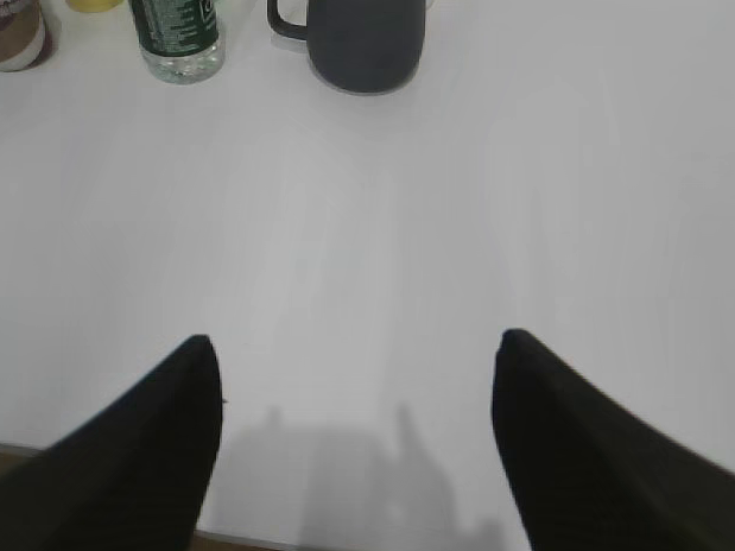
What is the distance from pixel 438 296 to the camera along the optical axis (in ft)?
1.097

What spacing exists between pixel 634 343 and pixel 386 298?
138mm

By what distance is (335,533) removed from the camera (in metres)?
0.265

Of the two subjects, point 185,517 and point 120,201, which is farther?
point 120,201

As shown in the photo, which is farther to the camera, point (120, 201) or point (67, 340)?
point (120, 201)

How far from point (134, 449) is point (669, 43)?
1.753 feet

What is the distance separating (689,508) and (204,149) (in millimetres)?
375

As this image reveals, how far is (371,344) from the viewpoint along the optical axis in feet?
1.036

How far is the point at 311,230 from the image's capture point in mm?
357

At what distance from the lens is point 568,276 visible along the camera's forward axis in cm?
34.6

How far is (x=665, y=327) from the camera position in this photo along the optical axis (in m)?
0.330

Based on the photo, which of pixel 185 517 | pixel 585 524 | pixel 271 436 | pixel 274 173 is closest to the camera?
pixel 585 524

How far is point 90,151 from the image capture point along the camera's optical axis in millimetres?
386

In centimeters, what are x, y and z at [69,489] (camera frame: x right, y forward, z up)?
(-3.5, 7.0, -2.5)

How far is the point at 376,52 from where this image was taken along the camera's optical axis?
1.321 feet

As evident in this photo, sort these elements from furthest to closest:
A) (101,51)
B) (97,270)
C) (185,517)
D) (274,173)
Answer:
(101,51), (274,173), (97,270), (185,517)

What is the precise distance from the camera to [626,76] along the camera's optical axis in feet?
1.486

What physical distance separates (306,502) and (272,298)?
11.1cm

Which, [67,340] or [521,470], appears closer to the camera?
[521,470]

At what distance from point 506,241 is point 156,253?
8.27 inches

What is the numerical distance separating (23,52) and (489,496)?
1.403 feet

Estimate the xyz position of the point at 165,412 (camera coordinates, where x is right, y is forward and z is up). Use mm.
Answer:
(-31, 91, -21)

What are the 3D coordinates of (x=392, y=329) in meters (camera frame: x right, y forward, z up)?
(0.014, 0.321, -0.030)
